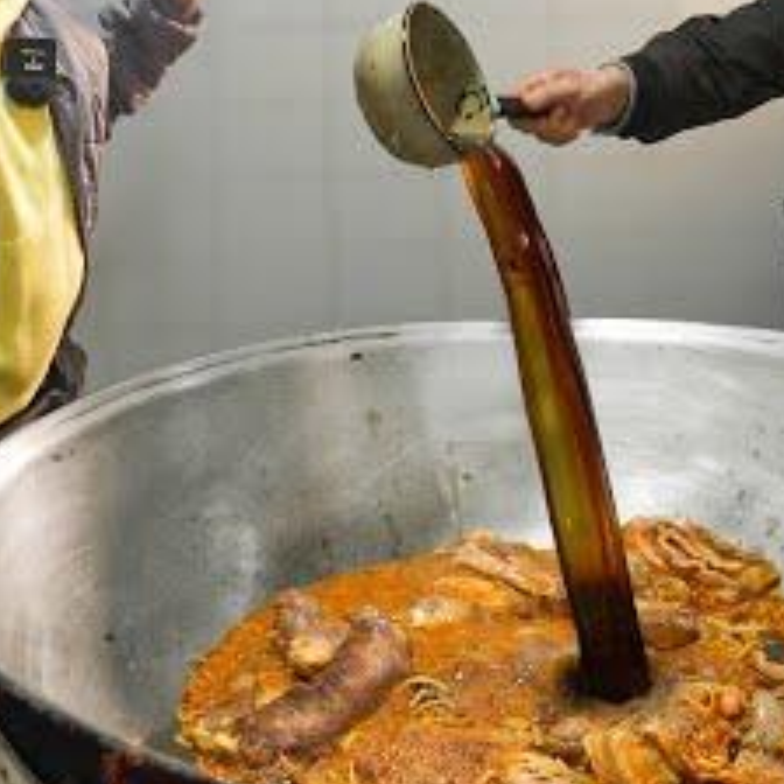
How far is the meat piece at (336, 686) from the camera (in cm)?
118.3
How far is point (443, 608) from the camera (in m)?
1.344
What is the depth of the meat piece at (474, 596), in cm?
135.5
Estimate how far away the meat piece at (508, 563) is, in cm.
135.9
